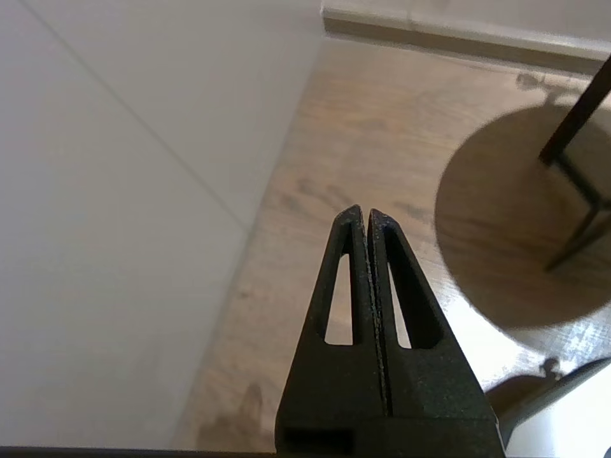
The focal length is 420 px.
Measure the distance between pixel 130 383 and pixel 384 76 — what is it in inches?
28.54

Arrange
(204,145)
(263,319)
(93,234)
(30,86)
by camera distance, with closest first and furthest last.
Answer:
(30,86) < (93,234) < (204,145) < (263,319)

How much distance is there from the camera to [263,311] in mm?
750

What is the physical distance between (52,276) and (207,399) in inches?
17.77

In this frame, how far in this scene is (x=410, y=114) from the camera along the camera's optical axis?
2.714ft

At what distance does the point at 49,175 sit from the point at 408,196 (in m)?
0.572

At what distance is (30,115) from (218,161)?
0.297m

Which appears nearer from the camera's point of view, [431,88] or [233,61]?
[233,61]

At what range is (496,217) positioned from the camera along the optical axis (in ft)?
2.450

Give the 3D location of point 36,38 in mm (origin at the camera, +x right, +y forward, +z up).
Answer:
(-205, 332, 146)

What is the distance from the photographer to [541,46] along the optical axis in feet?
2.525

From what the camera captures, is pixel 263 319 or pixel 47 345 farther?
pixel 263 319

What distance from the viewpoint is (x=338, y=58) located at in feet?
2.946

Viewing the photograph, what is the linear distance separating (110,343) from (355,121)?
592 millimetres

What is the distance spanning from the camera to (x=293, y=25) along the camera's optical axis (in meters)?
0.757

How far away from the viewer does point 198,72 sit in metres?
0.531

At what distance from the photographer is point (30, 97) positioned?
0.339 metres

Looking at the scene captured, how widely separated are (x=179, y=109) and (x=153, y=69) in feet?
0.214

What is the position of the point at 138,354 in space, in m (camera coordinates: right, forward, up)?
(-0.219, 0.560, -0.166)

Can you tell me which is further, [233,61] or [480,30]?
[480,30]

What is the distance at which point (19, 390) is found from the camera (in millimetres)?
405

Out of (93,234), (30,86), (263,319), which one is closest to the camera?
(30,86)

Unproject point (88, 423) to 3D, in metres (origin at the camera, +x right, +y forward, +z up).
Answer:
(-0.259, 0.509, -0.232)
